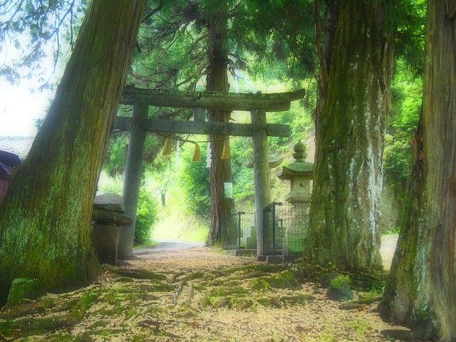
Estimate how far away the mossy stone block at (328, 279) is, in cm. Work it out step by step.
Edges: (336, 273), (322, 287)
True size ≈ 21.2 cm
Size in pixels = √((336 − 322)² + (287 − 273)²) = 20 px
Focal length ≈ 400 px
Depth = focal length × true size / size in pixels = 400 × 21.2 / 20 = 424.0 cm
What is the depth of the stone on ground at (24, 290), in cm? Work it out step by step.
Edges: (5, 302), (44, 292)
True size ≈ 33.7 cm
Size in pixels = √((44 − 5)² + (302 − 292)²) = 40 px
Depth = focal length × true size / size in pixels = 400 × 33.7 / 40 = 337.0 cm
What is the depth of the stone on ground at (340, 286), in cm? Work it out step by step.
Edges: (326, 294), (353, 294)
True size ≈ 26.4 cm
Size in pixels = 353 − 326 = 27 px
Depth = focal length × true size / size in pixels = 400 × 26.4 / 27 = 391.1 cm
